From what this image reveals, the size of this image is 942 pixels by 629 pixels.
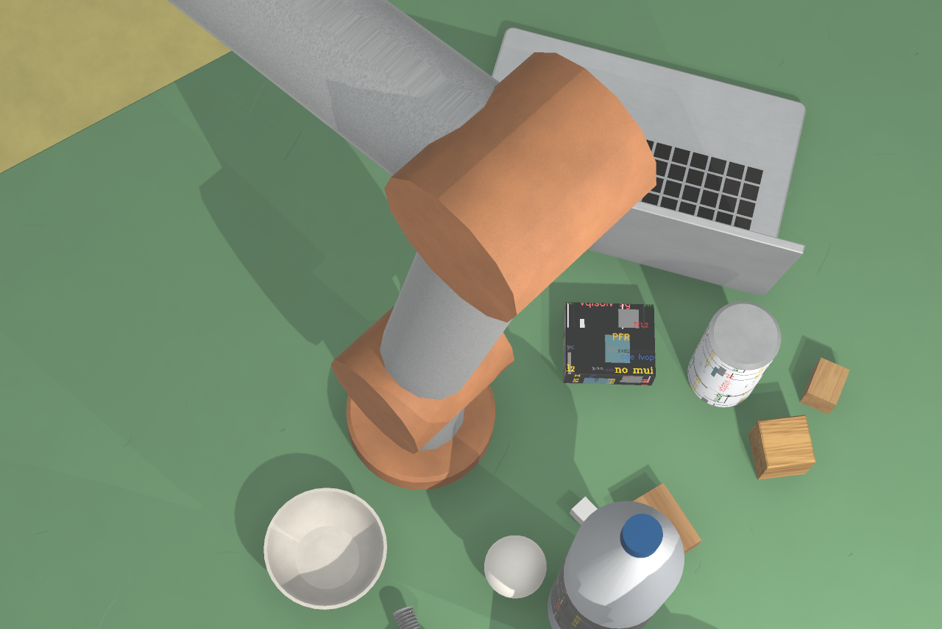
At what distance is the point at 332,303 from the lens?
5.176ft

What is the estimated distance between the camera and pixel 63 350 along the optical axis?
1550mm

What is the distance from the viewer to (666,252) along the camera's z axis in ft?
5.022

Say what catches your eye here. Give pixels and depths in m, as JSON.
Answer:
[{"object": "bottle", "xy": [617, 569], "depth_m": 1.224}, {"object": "cube", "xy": [583, 510], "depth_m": 1.497}]

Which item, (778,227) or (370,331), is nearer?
(370,331)

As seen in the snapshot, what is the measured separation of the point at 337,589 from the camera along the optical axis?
1.473 metres

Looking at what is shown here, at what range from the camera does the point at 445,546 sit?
1.499 m

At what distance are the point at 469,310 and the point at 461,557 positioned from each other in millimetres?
503

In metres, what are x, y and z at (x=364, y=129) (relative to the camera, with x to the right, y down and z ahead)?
(-0.062, -0.107, 0.935)

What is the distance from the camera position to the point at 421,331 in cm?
115.0

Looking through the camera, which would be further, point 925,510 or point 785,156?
point 785,156

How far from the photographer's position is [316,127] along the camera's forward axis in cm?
164.4

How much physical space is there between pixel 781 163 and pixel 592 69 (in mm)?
216

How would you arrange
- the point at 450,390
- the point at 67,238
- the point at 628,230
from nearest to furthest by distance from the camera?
the point at 450,390 → the point at 628,230 → the point at 67,238

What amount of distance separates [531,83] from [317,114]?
0.468 ft

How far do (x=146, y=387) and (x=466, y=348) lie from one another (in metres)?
0.497

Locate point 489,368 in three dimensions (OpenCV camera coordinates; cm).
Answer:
(1.6, 4.6, 135.8)

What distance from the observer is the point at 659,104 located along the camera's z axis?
1.656 meters
